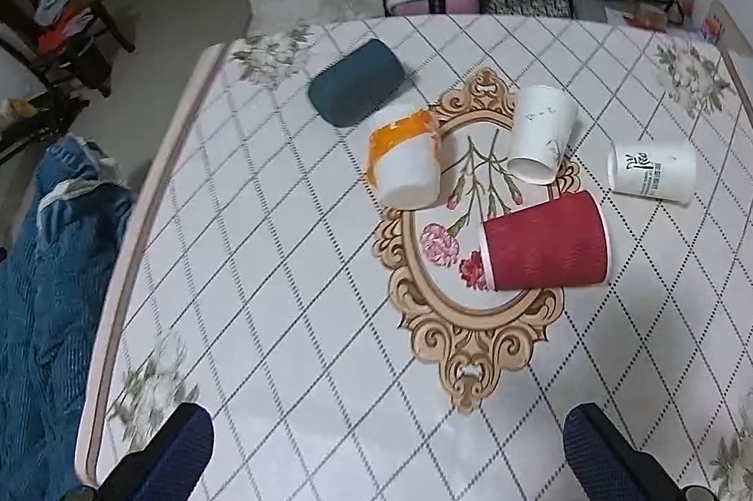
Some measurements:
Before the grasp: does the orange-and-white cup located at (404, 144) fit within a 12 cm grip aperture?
Yes
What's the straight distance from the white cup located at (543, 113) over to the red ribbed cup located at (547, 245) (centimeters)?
15.0 cm
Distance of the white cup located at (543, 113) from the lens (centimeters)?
38.7 cm
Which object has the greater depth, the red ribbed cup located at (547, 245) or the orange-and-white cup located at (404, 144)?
The orange-and-white cup
